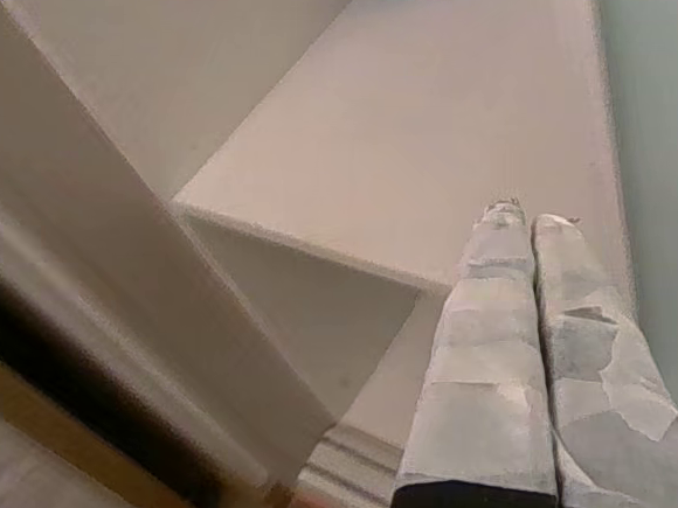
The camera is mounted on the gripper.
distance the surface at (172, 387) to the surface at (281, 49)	16 in
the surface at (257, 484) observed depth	43 in
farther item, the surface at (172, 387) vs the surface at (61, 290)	the surface at (172, 387)
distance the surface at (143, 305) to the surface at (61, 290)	3 in
